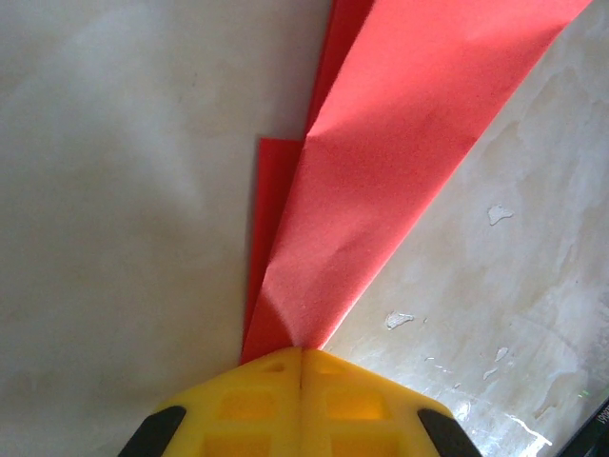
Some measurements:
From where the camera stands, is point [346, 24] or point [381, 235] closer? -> point [346, 24]
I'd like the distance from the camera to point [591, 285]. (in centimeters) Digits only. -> 20.3
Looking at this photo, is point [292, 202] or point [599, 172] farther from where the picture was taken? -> point [599, 172]
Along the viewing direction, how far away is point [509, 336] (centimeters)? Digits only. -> 16.3
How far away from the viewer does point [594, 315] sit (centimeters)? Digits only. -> 22.2
